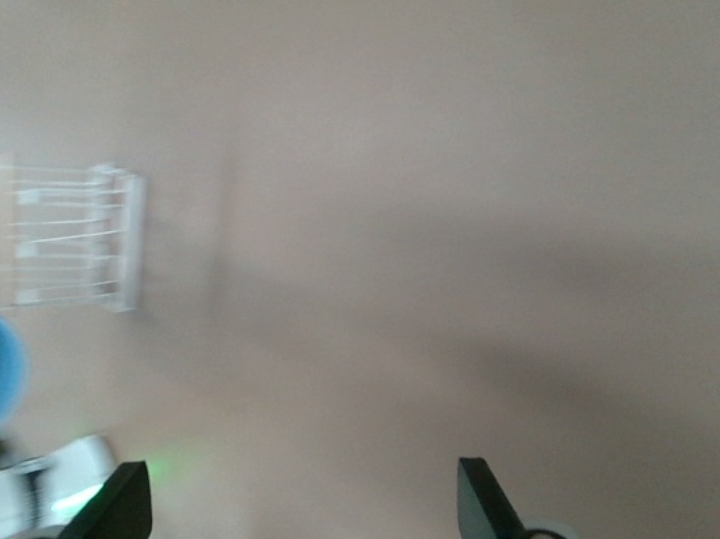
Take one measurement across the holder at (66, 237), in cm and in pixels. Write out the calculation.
Real span ≈ 25.6 cm
Edges: (78, 168), (78, 303)
Span in pixels = 303 - 168 = 135 px
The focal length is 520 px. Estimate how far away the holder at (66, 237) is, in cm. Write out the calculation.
Distance from the camera = focal length * real span / span in pixels = 520 * 25.6 / 135 = 98.6 cm
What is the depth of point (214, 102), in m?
0.704
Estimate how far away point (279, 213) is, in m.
0.636
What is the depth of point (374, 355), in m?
0.556
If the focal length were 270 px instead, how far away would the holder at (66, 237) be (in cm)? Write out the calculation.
Distance from the camera = focal length * real span / span in pixels = 270 * 25.6 / 135 = 51.2 cm
